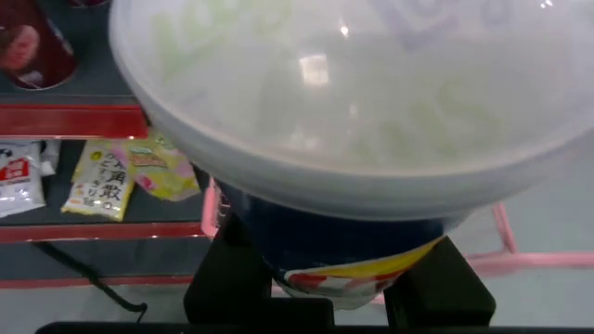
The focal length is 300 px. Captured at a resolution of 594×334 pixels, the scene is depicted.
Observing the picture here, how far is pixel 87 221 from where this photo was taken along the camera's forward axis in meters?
0.67

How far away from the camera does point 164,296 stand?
1.01 m

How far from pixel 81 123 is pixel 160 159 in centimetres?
26.7

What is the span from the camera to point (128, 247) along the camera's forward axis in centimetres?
101.7

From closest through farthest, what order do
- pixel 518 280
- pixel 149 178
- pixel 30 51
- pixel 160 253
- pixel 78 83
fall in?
pixel 30 51 < pixel 78 83 < pixel 149 178 < pixel 160 253 < pixel 518 280

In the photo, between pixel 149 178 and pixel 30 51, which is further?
pixel 149 178

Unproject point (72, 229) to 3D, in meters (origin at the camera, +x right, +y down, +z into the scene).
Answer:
(-0.496, 0.141, 0.671)

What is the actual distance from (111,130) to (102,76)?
5.8 cm

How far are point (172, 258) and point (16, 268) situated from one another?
485 millimetres

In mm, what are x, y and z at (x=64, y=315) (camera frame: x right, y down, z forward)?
(-755, 489, 986)

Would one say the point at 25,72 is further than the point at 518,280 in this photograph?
No

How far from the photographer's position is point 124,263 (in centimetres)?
100.0

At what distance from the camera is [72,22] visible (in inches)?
14.21

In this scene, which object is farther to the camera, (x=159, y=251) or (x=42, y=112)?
(x=159, y=251)

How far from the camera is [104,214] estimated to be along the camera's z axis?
663 millimetres

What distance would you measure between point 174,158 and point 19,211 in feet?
1.31

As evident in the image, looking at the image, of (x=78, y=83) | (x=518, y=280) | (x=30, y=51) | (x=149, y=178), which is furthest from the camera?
(x=518, y=280)

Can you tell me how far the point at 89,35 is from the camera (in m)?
0.35

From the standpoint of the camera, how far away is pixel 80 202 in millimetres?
662

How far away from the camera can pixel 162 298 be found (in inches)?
39.66

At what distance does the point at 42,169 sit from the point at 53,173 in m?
0.02

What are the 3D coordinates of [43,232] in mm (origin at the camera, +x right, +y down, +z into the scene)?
(-563, 148, 672)
